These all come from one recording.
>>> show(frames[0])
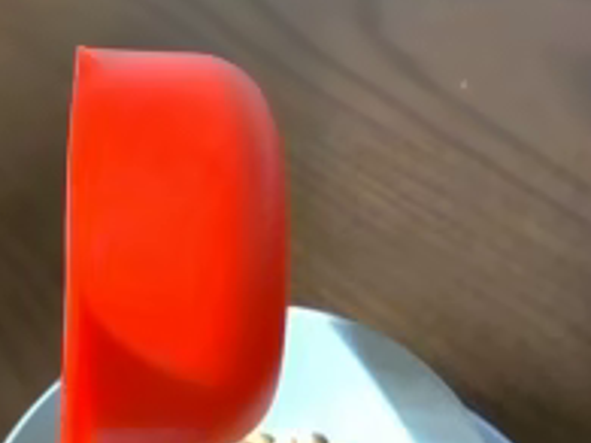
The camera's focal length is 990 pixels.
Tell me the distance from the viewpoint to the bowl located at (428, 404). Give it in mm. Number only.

223

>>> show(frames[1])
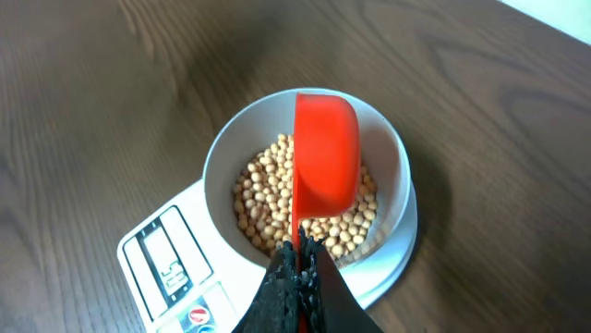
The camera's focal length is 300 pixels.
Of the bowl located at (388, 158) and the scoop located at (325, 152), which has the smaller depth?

scoop

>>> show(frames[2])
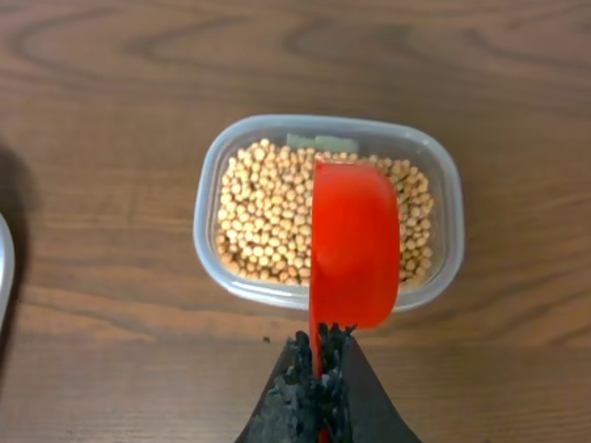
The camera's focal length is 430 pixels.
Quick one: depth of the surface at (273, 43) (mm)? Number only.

383

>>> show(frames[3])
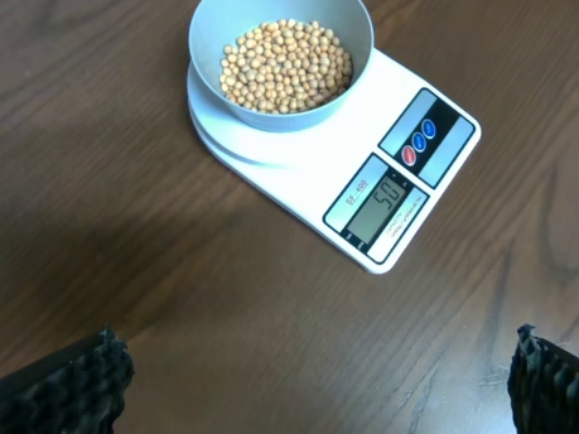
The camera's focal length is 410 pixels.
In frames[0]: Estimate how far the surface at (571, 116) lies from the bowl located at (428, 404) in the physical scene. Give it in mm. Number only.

183

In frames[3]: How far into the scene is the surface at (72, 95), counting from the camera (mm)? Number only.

356

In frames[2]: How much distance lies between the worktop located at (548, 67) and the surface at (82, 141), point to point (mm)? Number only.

417

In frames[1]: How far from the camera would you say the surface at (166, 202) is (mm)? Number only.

272

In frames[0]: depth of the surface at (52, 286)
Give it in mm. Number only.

383

